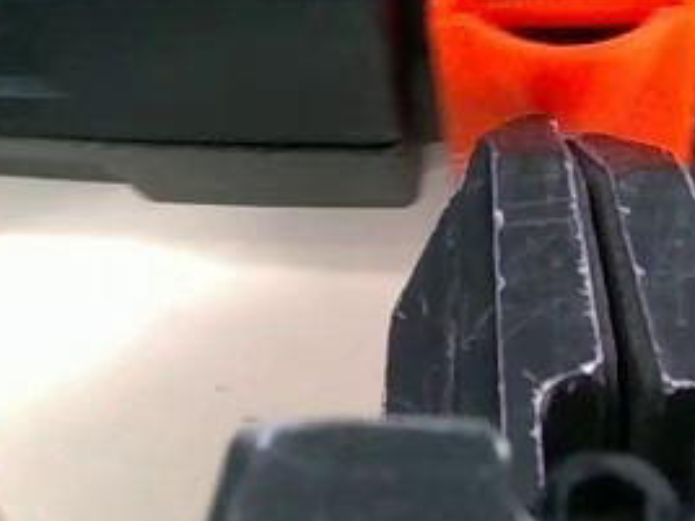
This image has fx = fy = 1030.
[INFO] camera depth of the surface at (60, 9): 10 cm.
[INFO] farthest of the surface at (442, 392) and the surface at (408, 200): The surface at (408, 200).
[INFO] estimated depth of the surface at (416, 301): 7 cm.
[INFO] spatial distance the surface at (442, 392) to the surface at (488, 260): 1 cm.
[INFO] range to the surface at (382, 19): 10 cm.
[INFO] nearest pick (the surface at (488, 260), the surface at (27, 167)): The surface at (488, 260).
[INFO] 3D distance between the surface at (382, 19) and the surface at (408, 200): 4 cm.
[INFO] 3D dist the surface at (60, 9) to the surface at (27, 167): 4 cm.
